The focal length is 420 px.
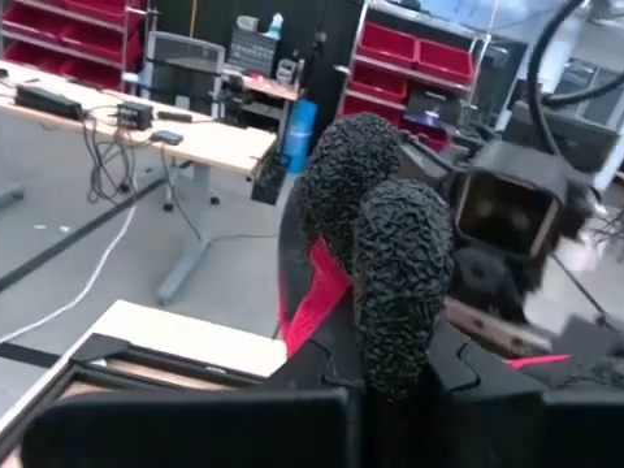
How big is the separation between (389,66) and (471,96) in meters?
0.894

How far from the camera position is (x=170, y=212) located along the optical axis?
9.882 ft

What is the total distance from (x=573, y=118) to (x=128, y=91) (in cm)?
324.0

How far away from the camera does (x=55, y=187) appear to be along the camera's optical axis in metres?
2.971

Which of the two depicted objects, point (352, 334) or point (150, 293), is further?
point (150, 293)

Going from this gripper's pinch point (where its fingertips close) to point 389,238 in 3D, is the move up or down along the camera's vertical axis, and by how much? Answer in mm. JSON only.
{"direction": "up", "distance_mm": 19}

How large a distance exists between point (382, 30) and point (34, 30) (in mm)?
3313

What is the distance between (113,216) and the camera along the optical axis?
110.74 inches

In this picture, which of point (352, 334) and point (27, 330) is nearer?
point (352, 334)

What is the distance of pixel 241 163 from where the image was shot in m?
1.852

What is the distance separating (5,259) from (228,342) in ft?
6.609

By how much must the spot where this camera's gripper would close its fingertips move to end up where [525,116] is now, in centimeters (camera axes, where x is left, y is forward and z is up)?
(-11.3, 13.9, 9.2)

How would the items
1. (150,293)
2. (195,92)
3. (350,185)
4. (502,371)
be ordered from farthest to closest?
1. (195,92)
2. (150,293)
3. (350,185)
4. (502,371)

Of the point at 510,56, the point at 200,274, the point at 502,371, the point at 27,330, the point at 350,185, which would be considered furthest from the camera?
the point at 510,56

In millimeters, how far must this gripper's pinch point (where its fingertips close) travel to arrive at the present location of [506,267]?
136

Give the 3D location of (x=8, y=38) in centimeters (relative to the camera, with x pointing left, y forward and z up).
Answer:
(291.2, 422.9, 188.4)

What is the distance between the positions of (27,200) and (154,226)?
779mm

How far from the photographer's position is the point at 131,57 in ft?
13.799

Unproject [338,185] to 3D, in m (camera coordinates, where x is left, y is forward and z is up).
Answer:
(-0.006, 0.095, 0.011)

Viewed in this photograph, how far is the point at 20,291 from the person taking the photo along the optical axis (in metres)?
1.997

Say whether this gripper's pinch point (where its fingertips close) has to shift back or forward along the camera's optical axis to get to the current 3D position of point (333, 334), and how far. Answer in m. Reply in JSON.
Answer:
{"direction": "back", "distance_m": 0.031}

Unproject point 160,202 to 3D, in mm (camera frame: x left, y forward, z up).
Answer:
(1088, 3118, 230)

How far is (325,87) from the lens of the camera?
424.0 centimetres

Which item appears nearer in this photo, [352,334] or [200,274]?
[352,334]

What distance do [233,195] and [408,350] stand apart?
353.3 centimetres

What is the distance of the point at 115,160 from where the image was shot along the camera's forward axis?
3.049m

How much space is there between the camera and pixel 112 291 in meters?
2.128
